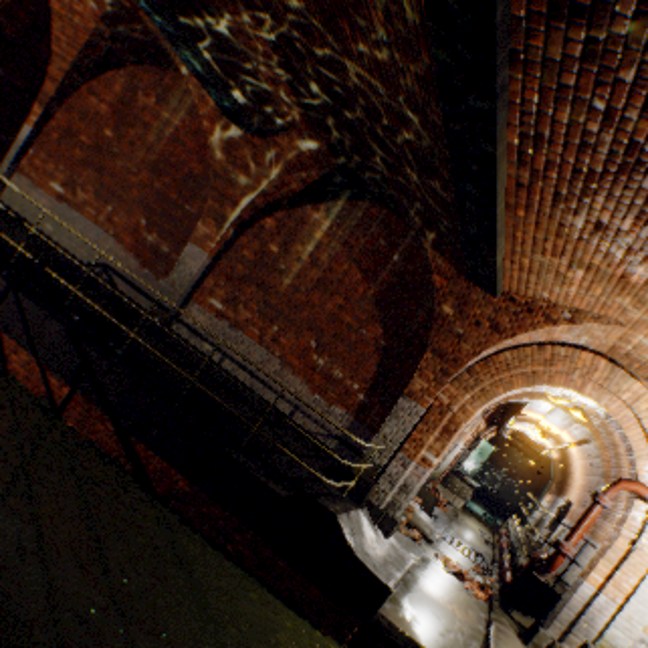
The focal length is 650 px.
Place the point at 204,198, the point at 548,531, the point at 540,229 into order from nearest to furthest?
the point at 540,229, the point at 204,198, the point at 548,531

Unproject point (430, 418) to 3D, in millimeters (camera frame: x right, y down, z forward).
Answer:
(1883, 1703, 11063)

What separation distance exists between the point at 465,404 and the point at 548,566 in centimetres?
308

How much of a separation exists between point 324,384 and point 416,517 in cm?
548

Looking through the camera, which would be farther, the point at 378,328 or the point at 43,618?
the point at 378,328

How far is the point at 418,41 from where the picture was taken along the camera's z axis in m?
5.54

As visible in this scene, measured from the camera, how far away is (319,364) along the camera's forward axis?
469 inches

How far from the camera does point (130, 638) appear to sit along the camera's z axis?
9409 mm

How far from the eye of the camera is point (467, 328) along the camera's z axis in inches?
424

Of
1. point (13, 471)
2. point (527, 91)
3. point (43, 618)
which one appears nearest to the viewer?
point (527, 91)

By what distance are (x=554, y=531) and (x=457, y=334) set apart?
14164 mm

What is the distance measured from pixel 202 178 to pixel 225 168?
35.1 inches

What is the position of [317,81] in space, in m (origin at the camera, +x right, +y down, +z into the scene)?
(-0.03, -2.90, 8.84)

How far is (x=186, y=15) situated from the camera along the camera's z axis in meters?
9.09

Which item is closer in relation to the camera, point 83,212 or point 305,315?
point 305,315

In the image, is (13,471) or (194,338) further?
(194,338)

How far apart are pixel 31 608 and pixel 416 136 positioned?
899 cm

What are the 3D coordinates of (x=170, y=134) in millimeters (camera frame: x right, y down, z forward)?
(-2897, -3472, 13712)

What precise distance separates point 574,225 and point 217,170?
7.68 meters

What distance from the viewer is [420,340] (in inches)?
454

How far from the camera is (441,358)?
11.0 metres

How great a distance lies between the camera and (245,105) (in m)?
11.1

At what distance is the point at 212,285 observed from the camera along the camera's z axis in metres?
12.8
